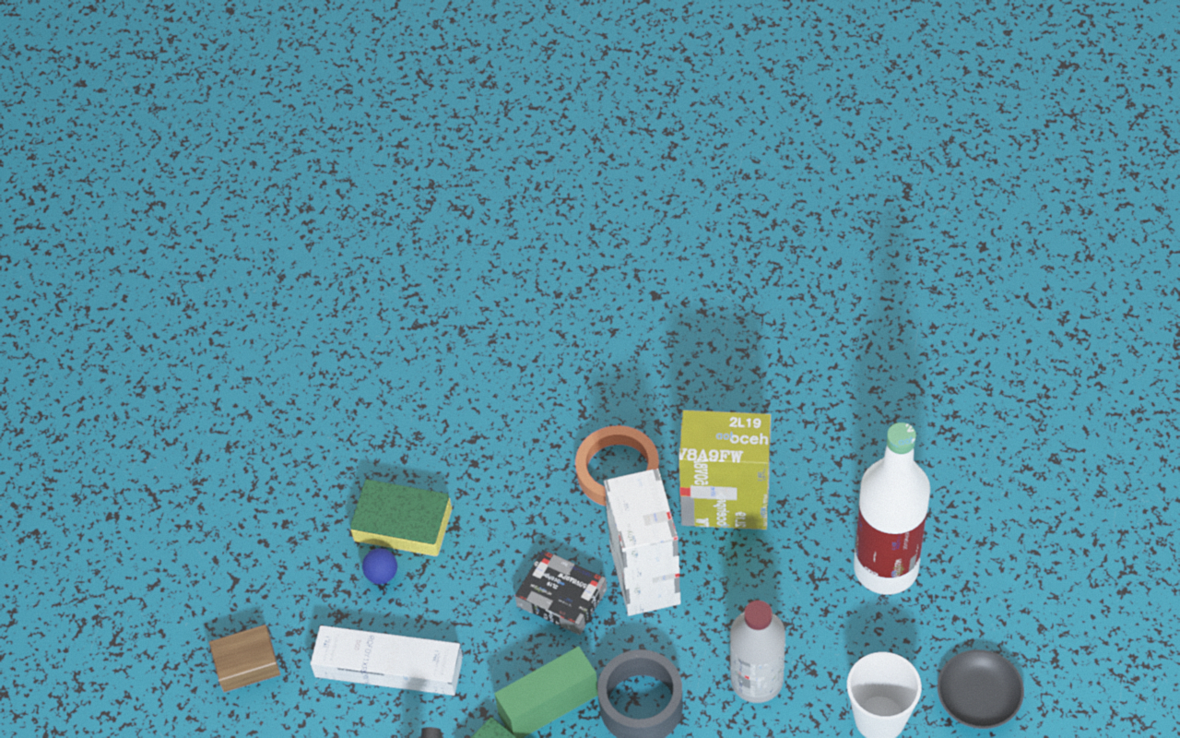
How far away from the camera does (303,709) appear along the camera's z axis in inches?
106.75

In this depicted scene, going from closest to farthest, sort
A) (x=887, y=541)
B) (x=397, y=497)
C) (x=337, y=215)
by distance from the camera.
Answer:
(x=887, y=541) → (x=397, y=497) → (x=337, y=215)

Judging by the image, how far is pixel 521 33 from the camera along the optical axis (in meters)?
3.238

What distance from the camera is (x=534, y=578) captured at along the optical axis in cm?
275.3

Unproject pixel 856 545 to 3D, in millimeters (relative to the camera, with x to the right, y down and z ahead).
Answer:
(308, 204, 2718)

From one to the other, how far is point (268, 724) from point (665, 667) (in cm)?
46.2

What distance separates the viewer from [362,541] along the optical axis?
9.257ft

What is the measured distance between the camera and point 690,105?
124.23 inches

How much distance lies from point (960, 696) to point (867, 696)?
10.5cm

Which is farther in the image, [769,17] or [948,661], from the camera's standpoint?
[769,17]

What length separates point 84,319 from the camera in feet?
9.908

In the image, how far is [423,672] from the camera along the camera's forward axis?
8.820 ft

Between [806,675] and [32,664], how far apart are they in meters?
0.904

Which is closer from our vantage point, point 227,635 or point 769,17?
point 227,635

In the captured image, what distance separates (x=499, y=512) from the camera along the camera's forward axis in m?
2.837

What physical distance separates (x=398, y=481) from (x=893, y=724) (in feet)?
2.231

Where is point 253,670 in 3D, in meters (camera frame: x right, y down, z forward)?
(-0.388, 0.346, 2.705)
